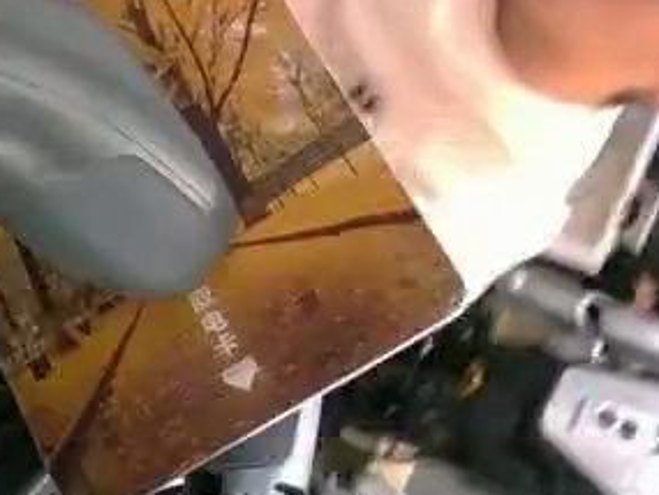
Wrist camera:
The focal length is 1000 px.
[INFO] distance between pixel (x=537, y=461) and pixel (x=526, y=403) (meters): 0.11
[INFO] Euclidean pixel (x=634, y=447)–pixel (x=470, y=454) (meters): 0.30
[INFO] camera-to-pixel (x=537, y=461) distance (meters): 1.91
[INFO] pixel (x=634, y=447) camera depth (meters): 1.84
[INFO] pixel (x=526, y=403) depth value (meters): 1.93
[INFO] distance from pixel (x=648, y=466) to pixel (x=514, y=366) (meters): 0.31
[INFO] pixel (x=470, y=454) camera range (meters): 1.94
